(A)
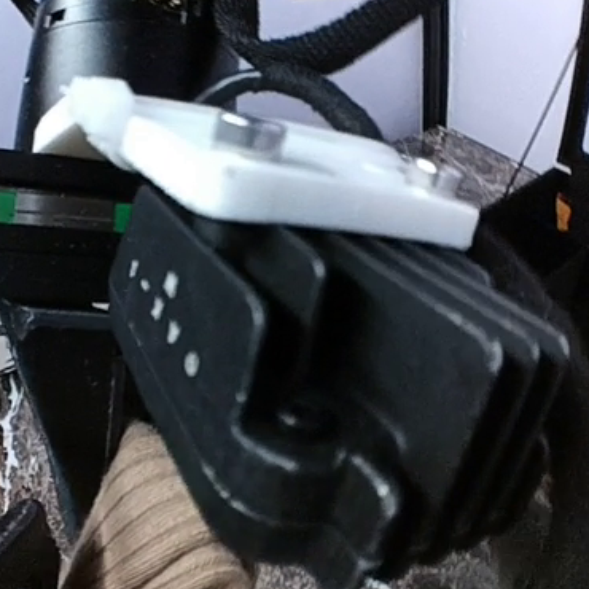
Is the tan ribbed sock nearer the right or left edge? left
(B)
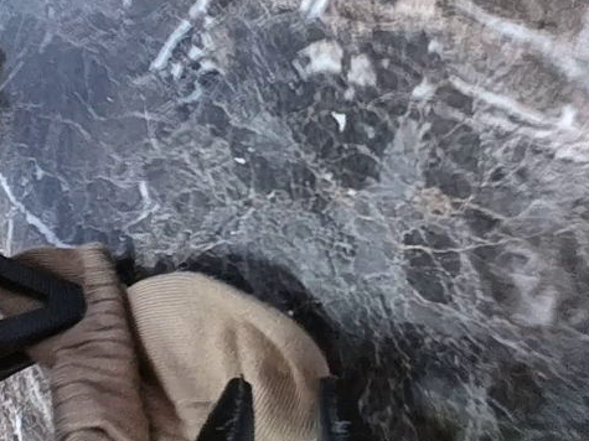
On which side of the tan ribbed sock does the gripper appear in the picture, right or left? right
